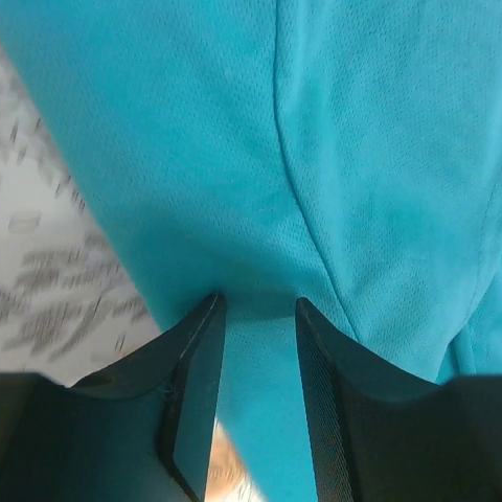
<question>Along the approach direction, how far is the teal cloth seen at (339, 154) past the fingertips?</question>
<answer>3.9 centimetres</answer>
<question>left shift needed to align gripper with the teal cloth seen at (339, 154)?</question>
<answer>no</answer>
